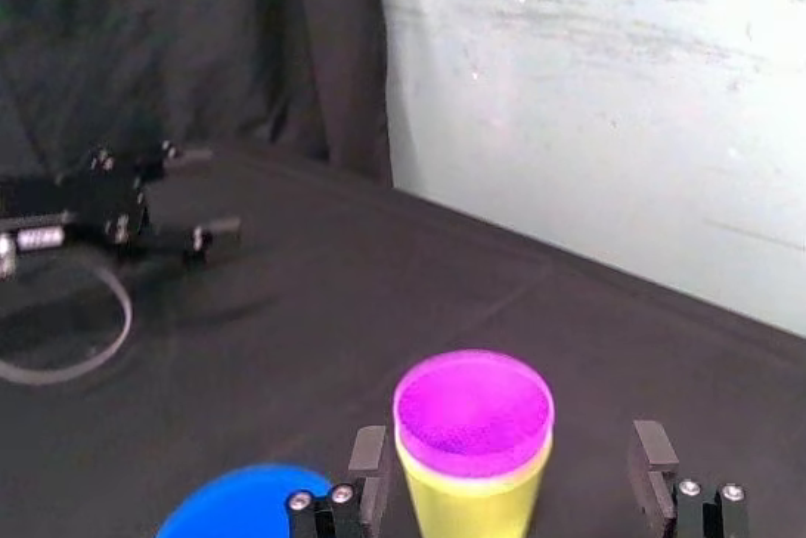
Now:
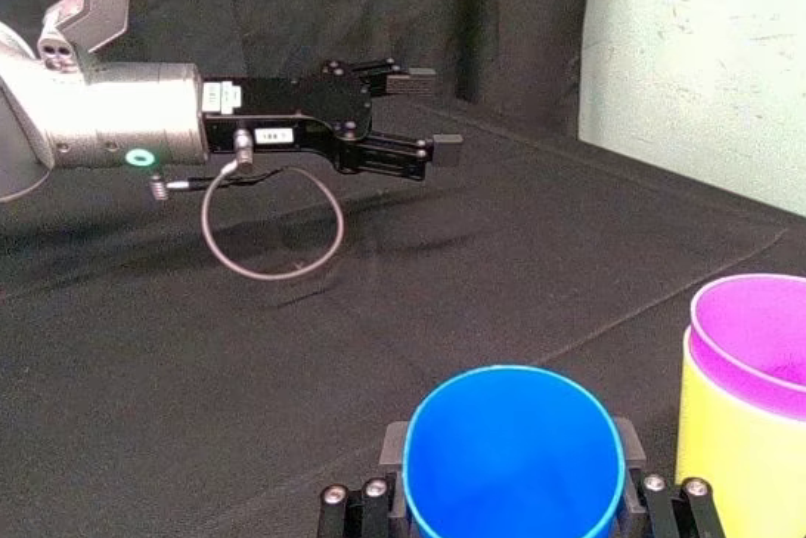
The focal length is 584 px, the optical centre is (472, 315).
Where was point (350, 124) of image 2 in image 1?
[123, 220]
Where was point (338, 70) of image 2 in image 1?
[108, 162]
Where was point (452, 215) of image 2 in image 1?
[253, 277]
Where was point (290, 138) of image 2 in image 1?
[59, 236]
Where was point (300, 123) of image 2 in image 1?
[68, 222]
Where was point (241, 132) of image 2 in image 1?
[2, 237]
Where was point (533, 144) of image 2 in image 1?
[338, 190]
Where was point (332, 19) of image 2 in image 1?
[121, 69]
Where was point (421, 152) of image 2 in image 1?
[197, 243]
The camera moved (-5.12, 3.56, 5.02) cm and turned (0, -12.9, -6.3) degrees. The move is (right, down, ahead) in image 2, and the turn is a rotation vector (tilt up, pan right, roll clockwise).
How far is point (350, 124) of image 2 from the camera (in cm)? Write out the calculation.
Match in image 1: (123, 220)
Lens distortion: small
Without the rotation = (123, 220) rotated by (0, 12.9, 6.3) degrees = (293, 202)
Parallax in y = 202 − 124 = 78 px
Pixels from centre = 202 − 315 = -113 px
Depth = (focal length × move down − pixels from centre × move ahead) ÷ parallax = (584 × 3.56 − (-113) × 5.02) ÷ 78 = (2079.04 − (-567.26)) ÷ 78 = 2646.3 ÷ 78 = 33.9 cm
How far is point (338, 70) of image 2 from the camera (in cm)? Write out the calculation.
Match in image 1: (108, 162)
Lens distortion: small
Without the rotation = (108, 162) rotated by (0, 12.9, 6.3) degrees = (287, 149)
Parallax in y = 149 − 70 = 79 px
Pixels from centre = 149 − 315 = -166 px
Depth = (focal length × move down − pixels from centre × move ahead) ÷ parallax = (584 × 3.56 − (-166) × 5.02) ÷ 79 = (2079.04 − (-833.32)) ÷ 79 = 2912.36 ÷ 79 = 36.9 cm
